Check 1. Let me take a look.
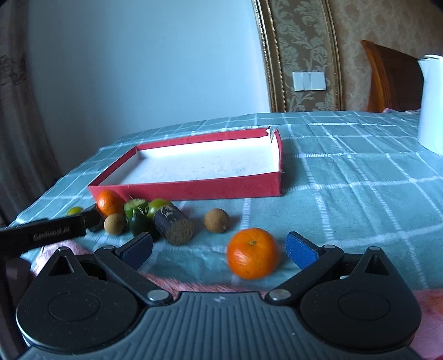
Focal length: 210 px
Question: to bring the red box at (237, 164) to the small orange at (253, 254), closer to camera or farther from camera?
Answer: closer

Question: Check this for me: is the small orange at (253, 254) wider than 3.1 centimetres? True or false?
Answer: true

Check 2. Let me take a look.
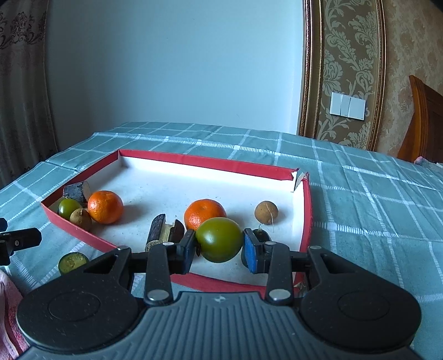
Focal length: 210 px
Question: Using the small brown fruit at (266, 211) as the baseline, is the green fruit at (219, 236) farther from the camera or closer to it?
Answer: closer

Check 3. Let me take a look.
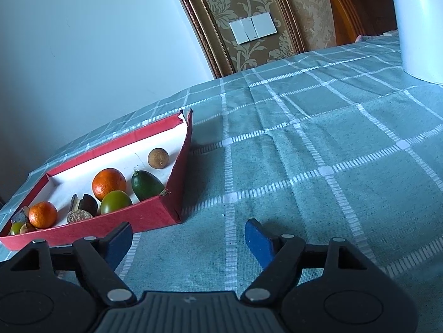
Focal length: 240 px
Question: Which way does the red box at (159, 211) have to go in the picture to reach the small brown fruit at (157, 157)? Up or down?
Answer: up

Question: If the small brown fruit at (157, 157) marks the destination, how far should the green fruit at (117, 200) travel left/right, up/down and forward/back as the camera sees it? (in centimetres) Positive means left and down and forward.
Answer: [-3.2, -4.5, +6.6]

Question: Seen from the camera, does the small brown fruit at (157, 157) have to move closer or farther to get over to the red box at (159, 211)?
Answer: closer

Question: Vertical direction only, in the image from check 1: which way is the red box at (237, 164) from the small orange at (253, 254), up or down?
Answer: up

